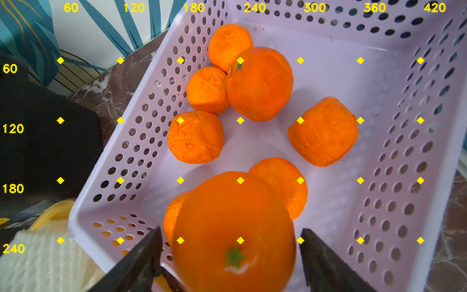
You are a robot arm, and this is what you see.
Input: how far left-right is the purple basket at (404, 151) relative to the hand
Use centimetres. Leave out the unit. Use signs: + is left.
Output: -14.6
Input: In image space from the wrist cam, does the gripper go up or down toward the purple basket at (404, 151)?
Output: up
